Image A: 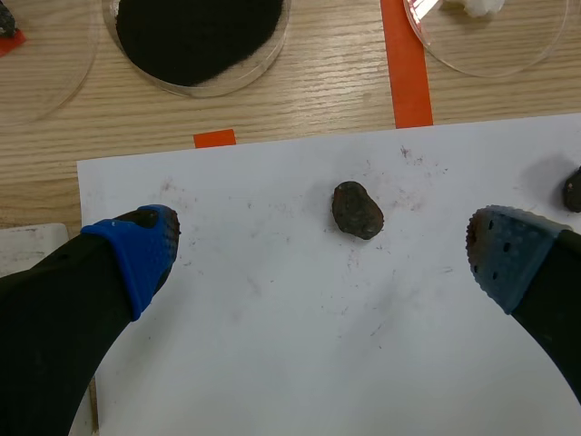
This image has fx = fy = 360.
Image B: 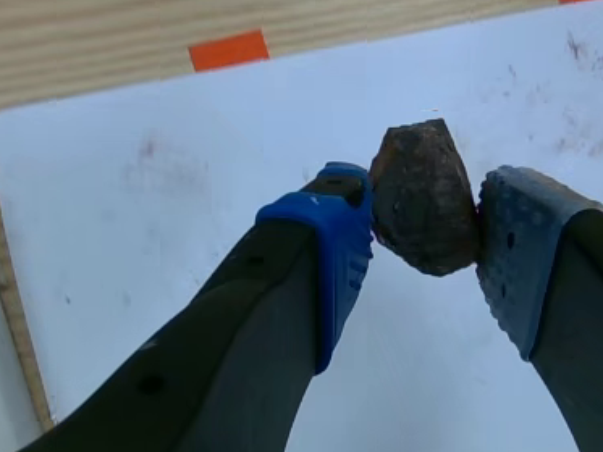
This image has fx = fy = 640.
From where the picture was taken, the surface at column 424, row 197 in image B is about 132 millimeters away.
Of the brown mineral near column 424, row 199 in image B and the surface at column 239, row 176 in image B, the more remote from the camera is the surface at column 239, row 176 in image B.
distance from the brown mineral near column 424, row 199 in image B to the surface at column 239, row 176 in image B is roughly 63 millimeters
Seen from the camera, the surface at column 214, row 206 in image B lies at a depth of 179 millimeters.
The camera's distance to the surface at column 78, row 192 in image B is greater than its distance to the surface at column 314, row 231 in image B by 63 millimeters.
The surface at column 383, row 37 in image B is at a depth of 172 millimeters.
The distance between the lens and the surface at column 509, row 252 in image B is 125 millimeters.
